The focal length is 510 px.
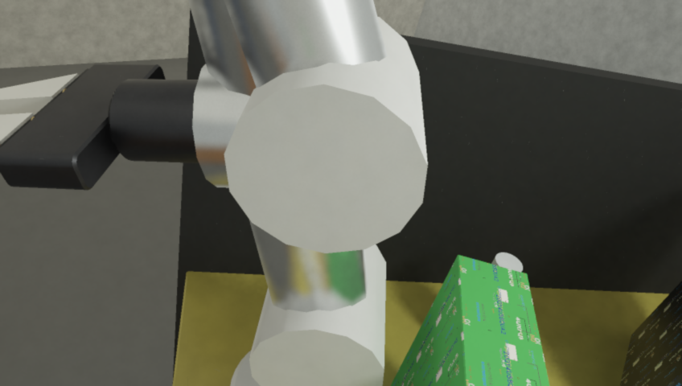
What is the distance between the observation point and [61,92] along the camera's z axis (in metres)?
0.332

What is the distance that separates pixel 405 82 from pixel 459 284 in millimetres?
191

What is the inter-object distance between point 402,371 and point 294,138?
1.126ft

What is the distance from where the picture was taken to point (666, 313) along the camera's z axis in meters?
0.625

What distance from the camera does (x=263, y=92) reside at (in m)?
0.242

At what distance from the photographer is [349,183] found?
255mm

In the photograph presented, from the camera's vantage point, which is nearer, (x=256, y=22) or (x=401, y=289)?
(x=256, y=22)

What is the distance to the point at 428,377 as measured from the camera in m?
0.411

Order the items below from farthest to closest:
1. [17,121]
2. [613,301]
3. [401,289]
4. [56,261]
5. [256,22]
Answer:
1. [56,261]
2. [613,301]
3. [401,289]
4. [17,121]
5. [256,22]

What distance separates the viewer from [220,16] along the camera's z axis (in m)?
0.244

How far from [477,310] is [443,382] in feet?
0.187

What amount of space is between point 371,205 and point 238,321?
1.224 ft

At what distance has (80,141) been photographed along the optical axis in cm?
27.7

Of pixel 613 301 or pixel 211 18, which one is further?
pixel 613 301

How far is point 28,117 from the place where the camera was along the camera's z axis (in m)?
0.307

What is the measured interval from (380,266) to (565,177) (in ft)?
0.986

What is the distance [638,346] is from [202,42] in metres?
0.654

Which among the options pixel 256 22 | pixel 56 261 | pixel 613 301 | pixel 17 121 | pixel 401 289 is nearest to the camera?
pixel 256 22

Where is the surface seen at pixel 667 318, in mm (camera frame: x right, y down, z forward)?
(390, 150, 609)

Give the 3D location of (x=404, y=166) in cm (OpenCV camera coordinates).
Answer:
(3.0, -1.3, 24.6)

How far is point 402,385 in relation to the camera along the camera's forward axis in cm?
49.0

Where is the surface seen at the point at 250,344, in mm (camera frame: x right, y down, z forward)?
(-99, 167, 561)
